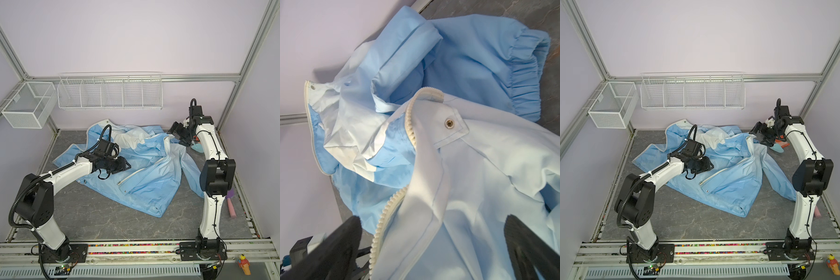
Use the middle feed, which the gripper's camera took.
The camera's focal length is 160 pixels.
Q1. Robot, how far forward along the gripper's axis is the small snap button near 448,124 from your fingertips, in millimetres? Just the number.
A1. 88

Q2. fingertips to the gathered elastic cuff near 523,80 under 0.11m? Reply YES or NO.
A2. NO

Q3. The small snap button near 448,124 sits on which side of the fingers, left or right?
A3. right

